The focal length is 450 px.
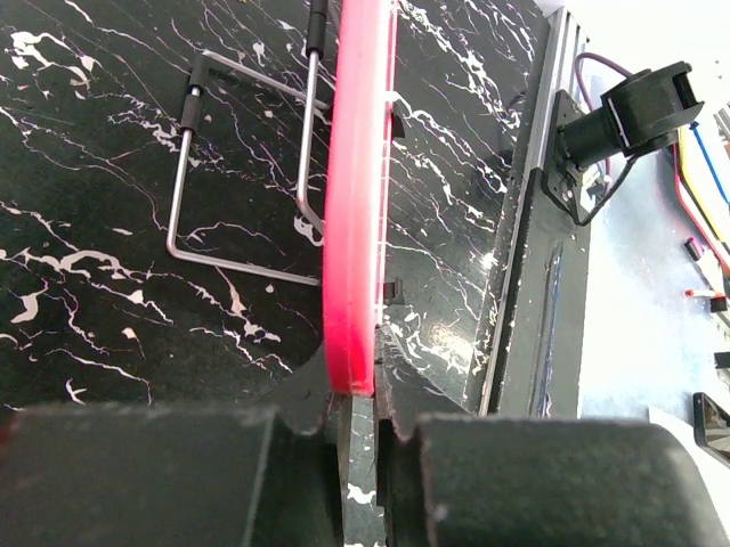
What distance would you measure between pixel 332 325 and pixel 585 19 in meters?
0.889

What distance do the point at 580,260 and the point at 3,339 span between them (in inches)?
22.12

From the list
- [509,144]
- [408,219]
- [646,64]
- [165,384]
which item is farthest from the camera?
[646,64]

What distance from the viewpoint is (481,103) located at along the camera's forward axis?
51.5cm

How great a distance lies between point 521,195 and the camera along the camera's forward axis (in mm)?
524

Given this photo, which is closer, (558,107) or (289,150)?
(289,150)

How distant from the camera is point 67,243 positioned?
0.239 m

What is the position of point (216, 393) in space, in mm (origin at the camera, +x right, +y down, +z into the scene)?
(-90, 70, 266)

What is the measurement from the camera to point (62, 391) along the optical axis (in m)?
0.222

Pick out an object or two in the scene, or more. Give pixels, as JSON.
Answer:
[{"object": "wire stand", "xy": [179, 182]}]

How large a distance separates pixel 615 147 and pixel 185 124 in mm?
495

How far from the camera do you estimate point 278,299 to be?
1.000ft

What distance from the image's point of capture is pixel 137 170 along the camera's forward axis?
10.62 inches

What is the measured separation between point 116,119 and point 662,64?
89.3 centimetres

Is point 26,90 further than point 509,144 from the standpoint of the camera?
No

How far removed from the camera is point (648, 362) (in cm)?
60.0

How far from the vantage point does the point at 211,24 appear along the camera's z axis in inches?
12.80

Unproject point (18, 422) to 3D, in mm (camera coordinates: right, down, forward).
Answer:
(-26, 11, 33)
